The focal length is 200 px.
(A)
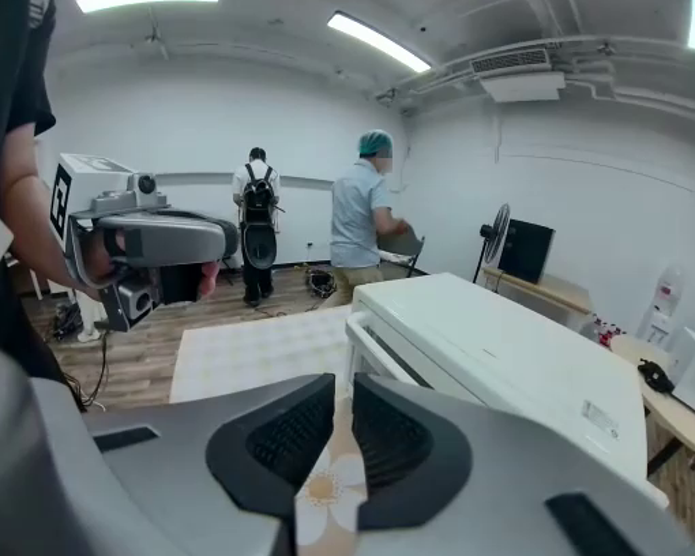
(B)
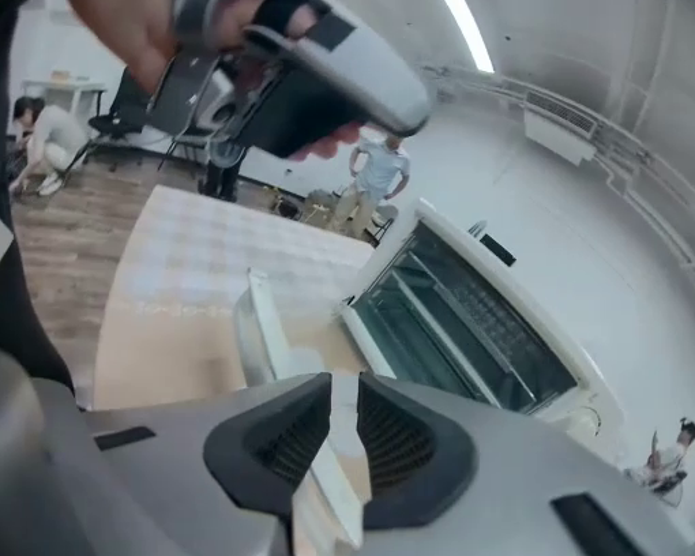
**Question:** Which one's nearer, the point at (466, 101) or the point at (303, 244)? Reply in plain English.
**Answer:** Between the point at (466, 101) and the point at (303, 244), the one closer to the camera is the point at (303, 244).

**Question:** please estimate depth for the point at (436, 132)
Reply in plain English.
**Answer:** In camera coordinates, the point at (436, 132) has a depth of 3.03 m.

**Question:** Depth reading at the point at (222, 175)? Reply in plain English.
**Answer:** The camera is separated from the point at (222, 175) by 1.85 m.

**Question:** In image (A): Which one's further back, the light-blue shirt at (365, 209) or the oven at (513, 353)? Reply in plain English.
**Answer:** In terms of distance to the camera, between the light-blue shirt at (365, 209) and the oven at (513, 353) the larger belongs to the light-blue shirt.

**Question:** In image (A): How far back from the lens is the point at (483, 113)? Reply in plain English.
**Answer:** The distance between the camera and the point at (483, 113) comes out to 2.17 m.

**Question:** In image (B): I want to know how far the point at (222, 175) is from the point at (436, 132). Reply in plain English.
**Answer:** The straight-line distance between the point at (222, 175) and the point at (436, 132) is 3.46 m.

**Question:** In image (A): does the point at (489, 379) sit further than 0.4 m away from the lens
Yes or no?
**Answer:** no

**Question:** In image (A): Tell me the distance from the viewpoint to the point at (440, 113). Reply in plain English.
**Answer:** Measured from the camera, the point at (440, 113) is 2.71 m away.

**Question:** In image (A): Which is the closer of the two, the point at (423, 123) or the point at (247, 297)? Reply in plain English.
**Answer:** Comparing the point at (423, 123) and the point at (247, 297), the smaller distance from the camera belongs to the point at (247, 297).

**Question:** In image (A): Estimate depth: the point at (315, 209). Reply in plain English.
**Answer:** Seen from the camera, the point at (315, 209) lies at a depth of 3.19 m.

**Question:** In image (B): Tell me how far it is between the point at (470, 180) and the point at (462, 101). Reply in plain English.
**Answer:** Measured point to point, the point at (470, 180) and the point at (462, 101) are 1.60 m apart.

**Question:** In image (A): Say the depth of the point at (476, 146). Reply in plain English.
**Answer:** Relative to the camera, the point at (476, 146) sits at a depth of 2.41 m.

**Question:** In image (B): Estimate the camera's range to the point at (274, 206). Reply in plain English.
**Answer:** Looking through the camera, the point at (274, 206) is about 2.54 m away.

